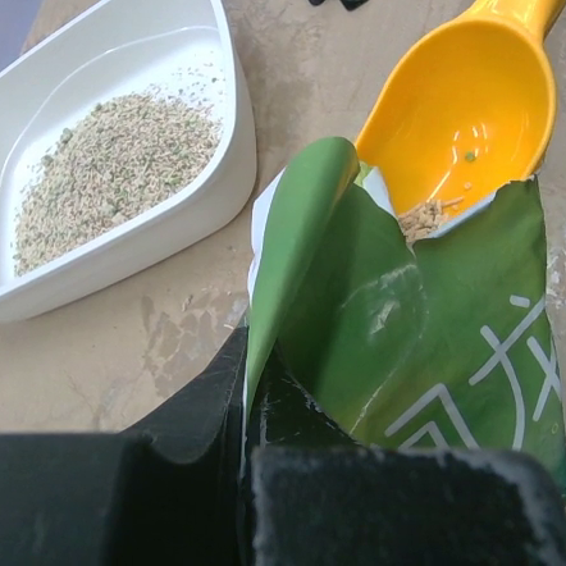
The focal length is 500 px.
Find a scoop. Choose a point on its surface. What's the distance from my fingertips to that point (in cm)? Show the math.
Where the fingertips would meet: at (255, 345), depth ≈ 14.8 cm
Scoop: at (459, 124), depth ≈ 18.3 cm
Forward = object depth - fingertip depth = 18.3 - 14.8 = 3.5 cm
Right of the fingertips ≈ 7.3 cm
Down from the fingertips ≈ -7.5 cm
Distance = √(forward² + right² + down²) = √(3.5² + 7.3² + (-7.5)²) = 11.0 cm
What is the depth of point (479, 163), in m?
0.179
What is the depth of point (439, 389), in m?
0.139
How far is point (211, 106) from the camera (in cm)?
46.5
